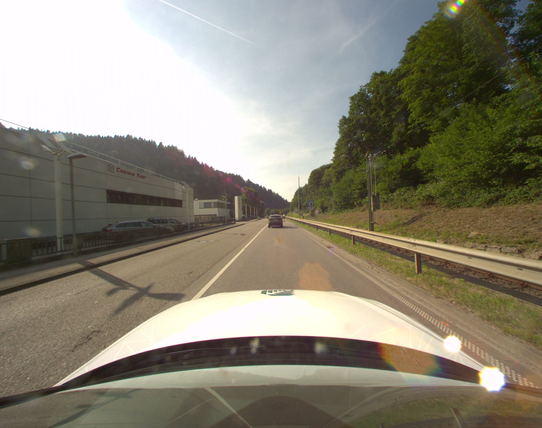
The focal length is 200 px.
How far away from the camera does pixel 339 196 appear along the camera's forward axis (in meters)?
39.9

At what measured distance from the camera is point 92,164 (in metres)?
17.5

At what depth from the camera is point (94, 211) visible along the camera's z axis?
17559 millimetres

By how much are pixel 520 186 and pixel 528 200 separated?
3.19 feet

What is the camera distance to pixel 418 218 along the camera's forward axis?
17.6 m

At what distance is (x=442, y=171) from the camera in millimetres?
16946

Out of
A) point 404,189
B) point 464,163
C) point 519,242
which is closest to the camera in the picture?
point 519,242

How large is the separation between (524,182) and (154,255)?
64.8 ft

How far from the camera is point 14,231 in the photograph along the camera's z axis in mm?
11914

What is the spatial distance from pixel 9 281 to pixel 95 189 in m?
16.6

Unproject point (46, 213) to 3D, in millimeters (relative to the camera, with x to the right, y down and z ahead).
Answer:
(-15408, 73, 13698)

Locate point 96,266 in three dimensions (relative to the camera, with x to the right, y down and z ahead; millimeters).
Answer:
(-5424, 1621, 6175)

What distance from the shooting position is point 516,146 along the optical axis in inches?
477

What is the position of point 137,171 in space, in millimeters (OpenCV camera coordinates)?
(-15726, -4648, 23152)

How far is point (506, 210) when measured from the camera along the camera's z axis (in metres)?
11.2

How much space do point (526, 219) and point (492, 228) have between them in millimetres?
1225

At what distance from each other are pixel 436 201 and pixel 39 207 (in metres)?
30.7

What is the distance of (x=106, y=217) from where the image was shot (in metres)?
18.8

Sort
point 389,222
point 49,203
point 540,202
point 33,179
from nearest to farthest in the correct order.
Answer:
point 540,202 → point 33,179 → point 49,203 → point 389,222

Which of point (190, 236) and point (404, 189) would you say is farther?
point (404, 189)

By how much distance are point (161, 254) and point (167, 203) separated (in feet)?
80.3

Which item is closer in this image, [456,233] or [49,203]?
[456,233]

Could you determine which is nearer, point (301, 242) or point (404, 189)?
point (301, 242)
